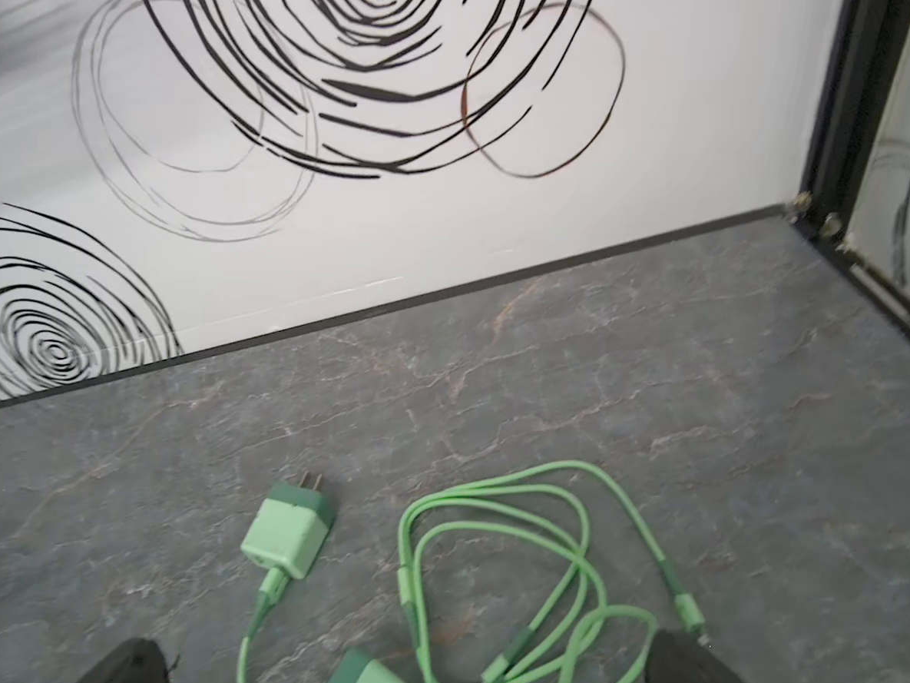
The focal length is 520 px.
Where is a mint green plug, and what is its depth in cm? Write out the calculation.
Pixel: (284, 536)
Opposite edges: (258, 511), (322, 542)
Span in pixels = √((322 − 258)² + (542 − 511)²) = 71 px
Physical span ≈ 4.5 cm
Depth = focal length × physical span / span in pixels = 520 × 4.5 / 71 = 33.0 cm
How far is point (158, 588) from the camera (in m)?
0.343
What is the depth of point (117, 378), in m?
0.543
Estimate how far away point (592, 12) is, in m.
0.366
